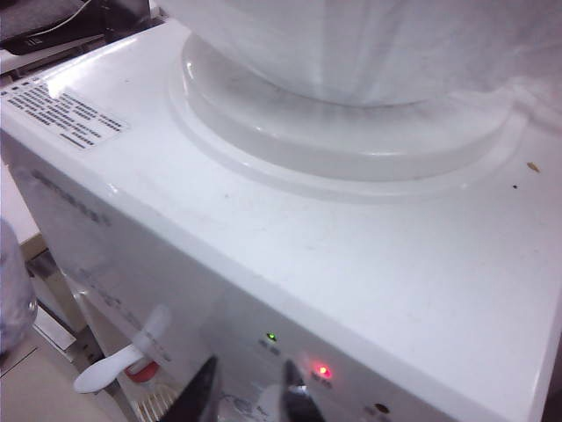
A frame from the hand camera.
| nearer the camera, point (372, 219) or point (32, 48) | Point (372, 219). |
| point (192, 388) camera distance | 8.2 centimetres. |
| spatial distance point (372, 219) to point (402, 328) | 5.1 centimetres. |
| 3D distance between point (205, 205) and point (249, 28) | 7.4 centimetres. |
